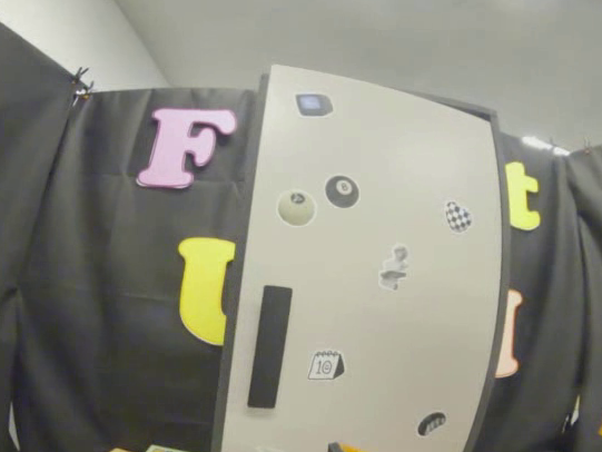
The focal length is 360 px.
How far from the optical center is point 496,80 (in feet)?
7.822

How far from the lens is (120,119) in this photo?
118.1 cm

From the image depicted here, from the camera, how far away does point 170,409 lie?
882mm

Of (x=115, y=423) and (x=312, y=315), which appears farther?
(x=115, y=423)

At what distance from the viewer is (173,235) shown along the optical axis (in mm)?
1050

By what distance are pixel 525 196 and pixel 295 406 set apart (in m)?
1.103

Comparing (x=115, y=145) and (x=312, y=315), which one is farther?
(x=115, y=145)

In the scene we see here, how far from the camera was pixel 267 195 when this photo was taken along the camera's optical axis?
1.722 ft

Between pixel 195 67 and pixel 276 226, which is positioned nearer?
pixel 276 226

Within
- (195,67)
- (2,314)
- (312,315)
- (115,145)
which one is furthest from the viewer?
(195,67)

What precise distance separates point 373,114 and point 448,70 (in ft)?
8.234

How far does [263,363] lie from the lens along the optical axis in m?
0.454

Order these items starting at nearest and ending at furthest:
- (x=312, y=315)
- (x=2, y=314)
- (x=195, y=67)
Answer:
1. (x=312, y=315)
2. (x=2, y=314)
3. (x=195, y=67)

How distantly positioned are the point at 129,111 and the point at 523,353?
1.705m

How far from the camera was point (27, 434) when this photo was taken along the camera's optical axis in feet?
2.512

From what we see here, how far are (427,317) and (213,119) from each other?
104.8 cm

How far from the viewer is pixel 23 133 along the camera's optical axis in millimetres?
946

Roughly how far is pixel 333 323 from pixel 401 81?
112.26 inches

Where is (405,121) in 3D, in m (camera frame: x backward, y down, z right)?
(-0.577, -0.208, 0.184)

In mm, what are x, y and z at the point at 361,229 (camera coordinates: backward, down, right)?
(-523, 5, 89)

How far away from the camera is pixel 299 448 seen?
1.419ft

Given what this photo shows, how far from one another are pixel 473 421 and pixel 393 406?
0.163 m

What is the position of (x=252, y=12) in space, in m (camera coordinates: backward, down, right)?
(-2.196, -1.833, -0.280)
